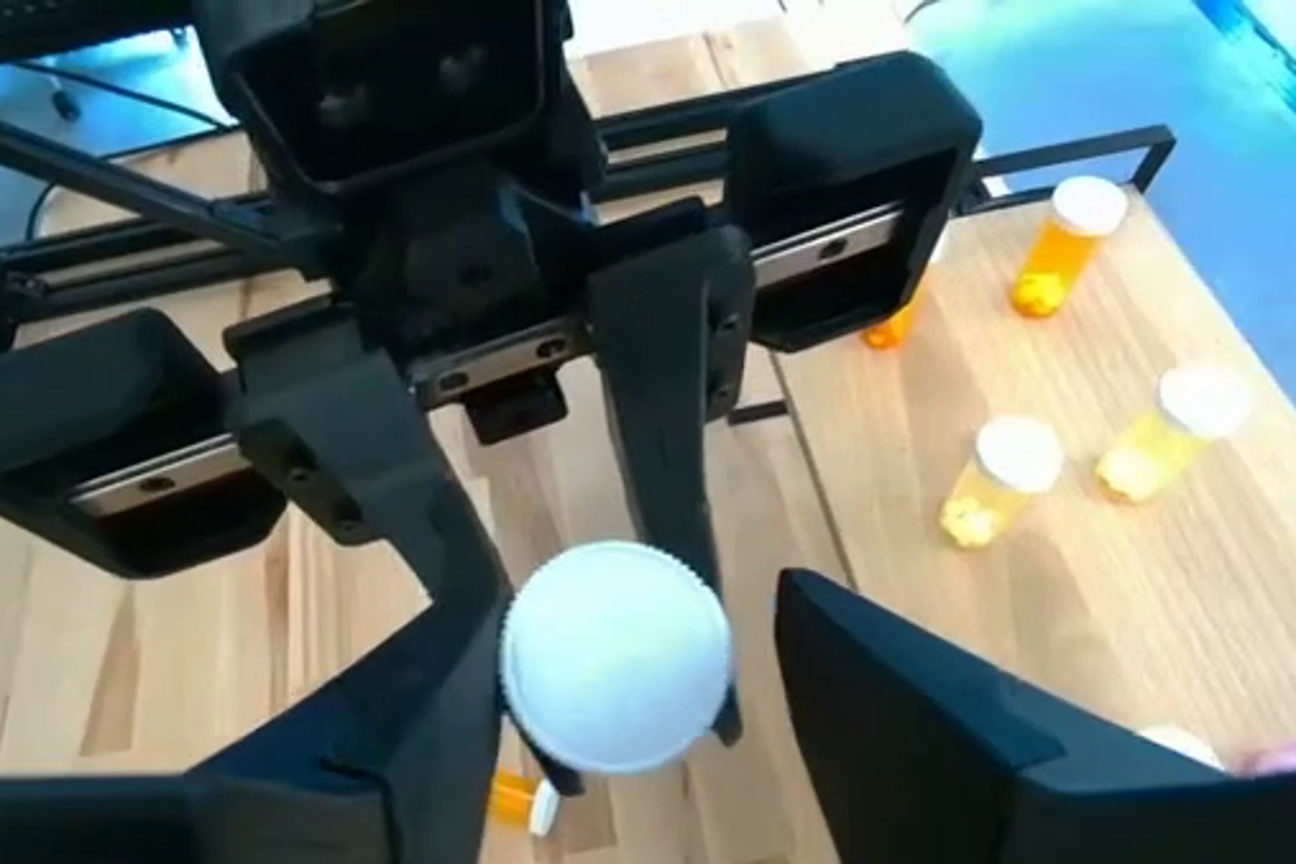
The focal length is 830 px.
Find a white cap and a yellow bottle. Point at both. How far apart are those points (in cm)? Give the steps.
White cap: pixel (614, 663), depth ~ 9.3 cm
Yellow bottle: pixel (1090, 200), depth ~ 32.6 cm
Gap in the image plane ~ 23.6 cm
Depth gap = 32.6 - 9.3 = 23.3 cm
Distance = sqrt(gap in the image plane**2 + depth gap**2) = sqrt(23.6**2 + 23.3**2) = 33.2 cm
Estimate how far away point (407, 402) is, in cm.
14.0
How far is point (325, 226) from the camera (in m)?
0.140
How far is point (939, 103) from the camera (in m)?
0.148
